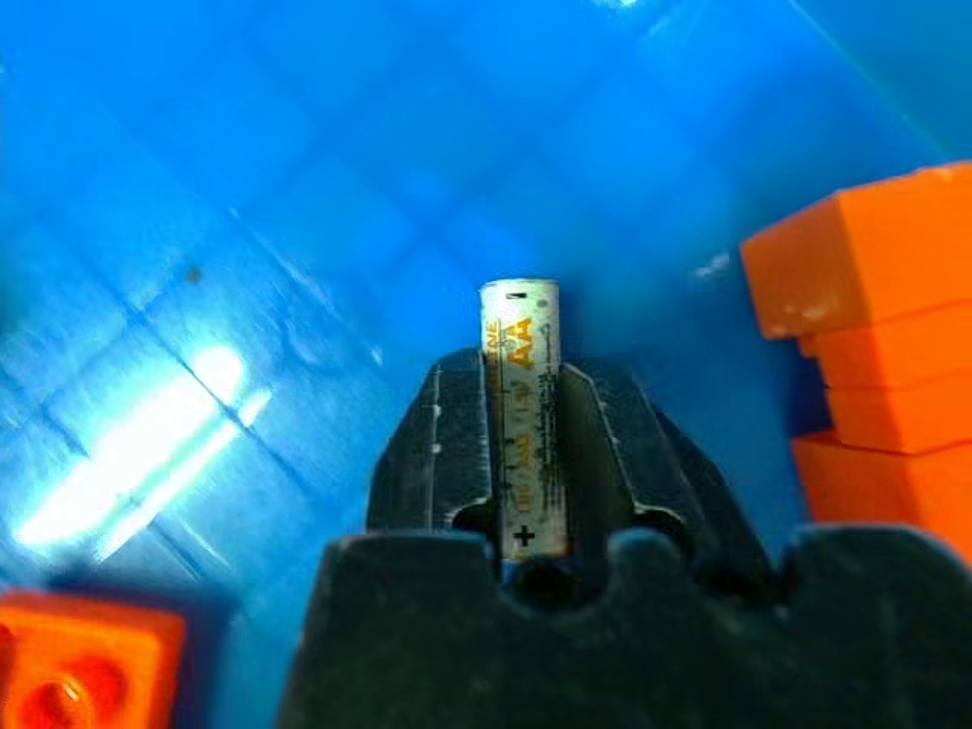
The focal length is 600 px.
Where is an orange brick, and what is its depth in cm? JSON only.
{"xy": [872, 254], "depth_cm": 8.2}
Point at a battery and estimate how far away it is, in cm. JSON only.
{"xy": [521, 307], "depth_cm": 11.1}
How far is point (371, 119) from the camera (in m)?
0.11
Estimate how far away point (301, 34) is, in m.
0.12
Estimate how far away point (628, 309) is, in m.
0.11
